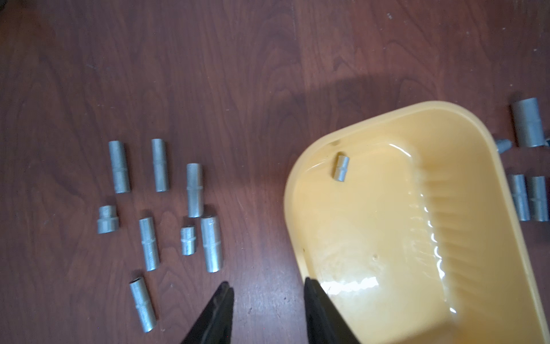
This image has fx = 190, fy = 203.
Q: to line up with the slim socket at pixel (146, 222), should the gripper go left or right?
A: left
Q: Would the long socket at pixel (209, 222) be close enough for the gripper fingertips to reach if they can move at most 6 in in a straight line?
A: yes
